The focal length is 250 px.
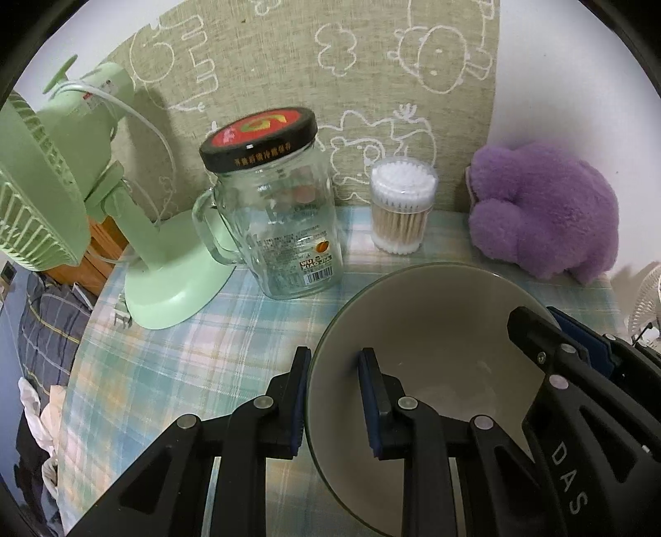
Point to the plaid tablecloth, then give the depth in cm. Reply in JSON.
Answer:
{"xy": [186, 364], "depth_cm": 19.0}

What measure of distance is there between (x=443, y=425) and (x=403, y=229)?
0.542 ft

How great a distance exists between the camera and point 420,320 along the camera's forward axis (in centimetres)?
13.3

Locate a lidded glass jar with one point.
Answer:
[281,215]

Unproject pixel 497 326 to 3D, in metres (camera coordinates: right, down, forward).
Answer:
(0.090, 0.021, 0.118)

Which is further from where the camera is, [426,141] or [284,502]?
[426,141]

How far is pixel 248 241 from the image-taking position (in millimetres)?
154

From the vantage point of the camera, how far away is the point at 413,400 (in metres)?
0.077

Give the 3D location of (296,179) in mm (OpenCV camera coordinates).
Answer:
(-21, -60, 132)

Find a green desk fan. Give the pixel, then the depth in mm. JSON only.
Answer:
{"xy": [136, 248], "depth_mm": 210}

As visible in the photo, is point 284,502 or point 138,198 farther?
point 138,198

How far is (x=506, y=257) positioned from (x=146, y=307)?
14.21 inches

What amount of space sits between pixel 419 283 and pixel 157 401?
9.12 inches

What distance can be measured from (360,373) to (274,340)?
4.24 inches

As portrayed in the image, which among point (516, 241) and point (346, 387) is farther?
point (516, 241)

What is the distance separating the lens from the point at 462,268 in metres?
0.118

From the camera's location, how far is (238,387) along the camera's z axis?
17.7 cm

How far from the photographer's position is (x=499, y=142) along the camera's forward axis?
184mm

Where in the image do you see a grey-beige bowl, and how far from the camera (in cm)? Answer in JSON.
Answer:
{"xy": [434, 331], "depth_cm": 13.5}

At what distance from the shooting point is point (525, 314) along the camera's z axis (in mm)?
96

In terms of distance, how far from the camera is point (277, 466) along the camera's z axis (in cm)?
14.1
